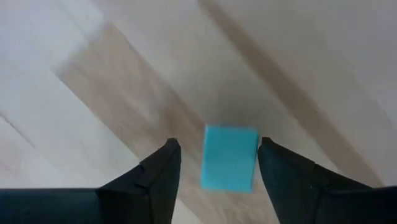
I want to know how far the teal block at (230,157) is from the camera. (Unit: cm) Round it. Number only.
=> 11
